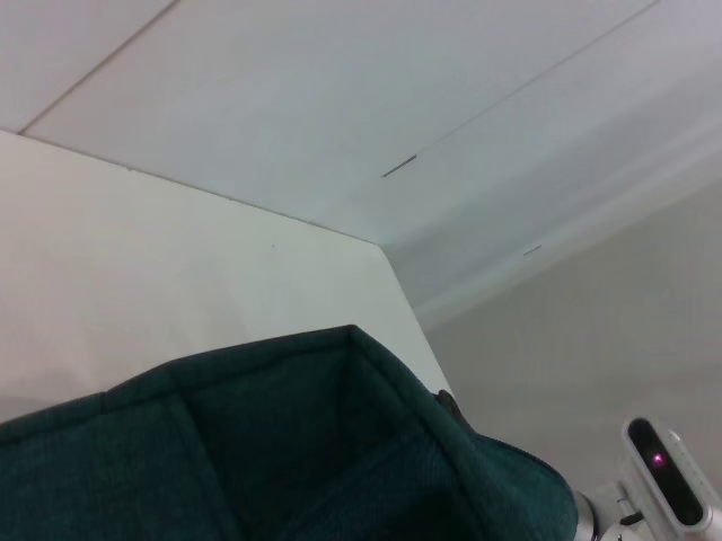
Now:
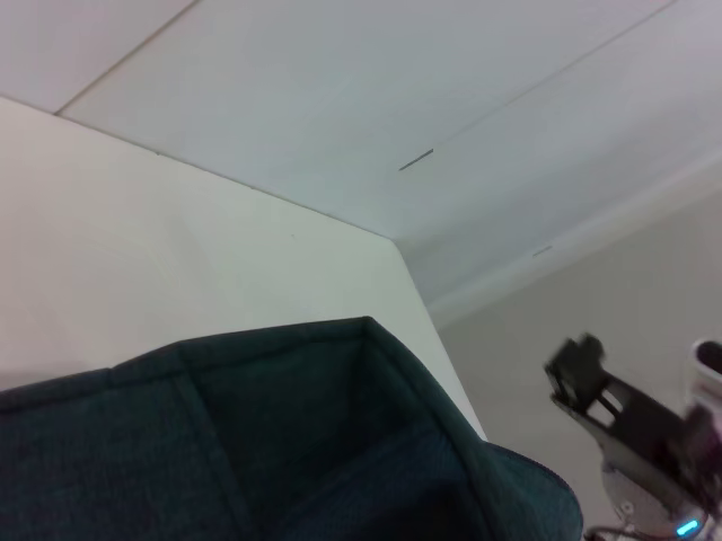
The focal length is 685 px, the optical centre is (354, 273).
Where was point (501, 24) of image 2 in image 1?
[480, 29]
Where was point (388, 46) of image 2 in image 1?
[365, 55]
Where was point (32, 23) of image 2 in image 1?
out of view
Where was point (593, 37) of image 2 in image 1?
[575, 40]
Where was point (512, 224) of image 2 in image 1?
[499, 226]
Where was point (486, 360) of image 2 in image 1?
[477, 360]
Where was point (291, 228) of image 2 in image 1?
[273, 238]
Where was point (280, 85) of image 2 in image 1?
[254, 96]
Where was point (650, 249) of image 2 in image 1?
[638, 246]
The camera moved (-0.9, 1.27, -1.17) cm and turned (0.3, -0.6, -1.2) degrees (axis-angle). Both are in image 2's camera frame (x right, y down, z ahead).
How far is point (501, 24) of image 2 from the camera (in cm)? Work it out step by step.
In image 1: (480, 29)
Lens distortion: small
Corrected for the turn = (480, 29) rotated by (-0.3, 0.6, 1.2) degrees = (492, 35)
Disparity in y = 35 - 24 = 11 px
Pixels from centre = 35 - 273 = -238 px
Depth = (focal length · move down - pixels from centre · move ahead) / disparity = (685 · 1.27 - (-238) · (-1.17)) / 11 = (869.95 - 278.46) / 11 = 591.49 / 11 = 53.8 cm
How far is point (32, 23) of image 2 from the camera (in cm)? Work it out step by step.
In image 1: out of view, so can't triangulate
Depth by eye ≈ 38.1 cm
